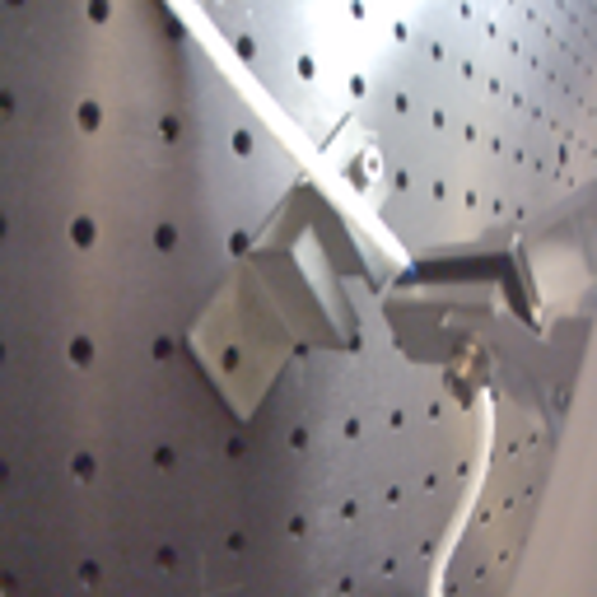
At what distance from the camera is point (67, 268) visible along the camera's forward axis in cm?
12.1

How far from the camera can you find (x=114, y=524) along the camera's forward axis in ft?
0.424

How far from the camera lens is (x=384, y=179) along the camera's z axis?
183 mm

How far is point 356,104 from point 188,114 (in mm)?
69

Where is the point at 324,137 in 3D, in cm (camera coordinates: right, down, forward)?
(0.8, -4.4, 17.2)

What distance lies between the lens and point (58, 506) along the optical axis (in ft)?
0.393

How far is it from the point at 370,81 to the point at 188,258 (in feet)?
0.303

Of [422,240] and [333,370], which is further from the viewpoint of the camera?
[422,240]

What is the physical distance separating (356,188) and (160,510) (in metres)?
0.107

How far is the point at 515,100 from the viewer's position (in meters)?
0.259

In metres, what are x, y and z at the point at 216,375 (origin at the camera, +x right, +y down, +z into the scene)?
(-0.026, 0.016, 0.144)

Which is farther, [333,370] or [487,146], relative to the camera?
[487,146]

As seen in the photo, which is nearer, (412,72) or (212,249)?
(212,249)

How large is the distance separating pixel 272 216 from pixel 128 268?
0.156ft

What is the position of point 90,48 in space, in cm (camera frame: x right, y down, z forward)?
(-6.0, -5.4, 12.2)

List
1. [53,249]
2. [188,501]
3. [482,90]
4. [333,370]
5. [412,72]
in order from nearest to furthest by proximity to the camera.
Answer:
[53,249] < [188,501] < [333,370] < [412,72] < [482,90]

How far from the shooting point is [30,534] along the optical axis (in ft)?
0.376

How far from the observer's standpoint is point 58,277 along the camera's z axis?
0.120 meters

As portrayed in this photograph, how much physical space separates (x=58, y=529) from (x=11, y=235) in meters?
0.061

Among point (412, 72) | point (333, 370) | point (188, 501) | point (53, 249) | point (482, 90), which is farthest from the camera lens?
point (482, 90)

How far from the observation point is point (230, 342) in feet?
0.482

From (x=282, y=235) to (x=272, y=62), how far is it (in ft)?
0.151

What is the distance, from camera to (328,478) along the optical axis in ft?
0.576
